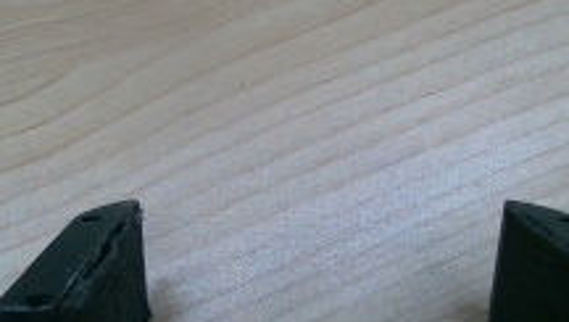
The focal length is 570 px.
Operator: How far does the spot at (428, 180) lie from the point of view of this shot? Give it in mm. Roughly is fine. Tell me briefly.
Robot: Approximately 122 millimetres.
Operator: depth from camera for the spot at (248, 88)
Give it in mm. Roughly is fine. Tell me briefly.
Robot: 135 millimetres.
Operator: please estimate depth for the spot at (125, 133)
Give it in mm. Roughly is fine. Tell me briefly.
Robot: Estimated at 127 millimetres.
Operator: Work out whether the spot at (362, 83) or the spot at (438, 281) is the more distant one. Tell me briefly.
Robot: Probably the spot at (362, 83).
